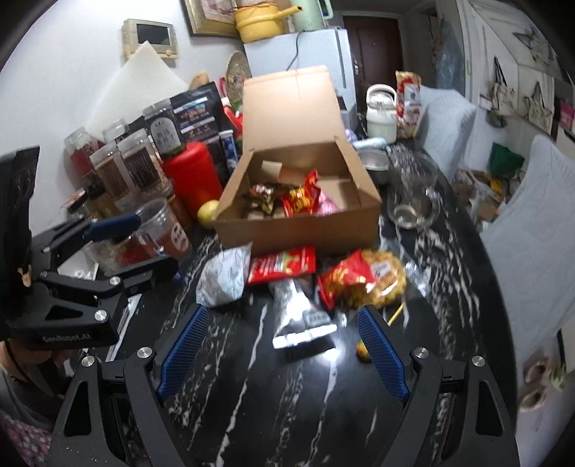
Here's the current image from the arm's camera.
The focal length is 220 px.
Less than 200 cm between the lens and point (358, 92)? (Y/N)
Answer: Y
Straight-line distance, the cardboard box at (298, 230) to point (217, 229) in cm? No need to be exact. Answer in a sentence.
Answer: It comes to 12 cm.
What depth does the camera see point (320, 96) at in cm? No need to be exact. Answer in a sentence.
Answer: It's 43 cm away.
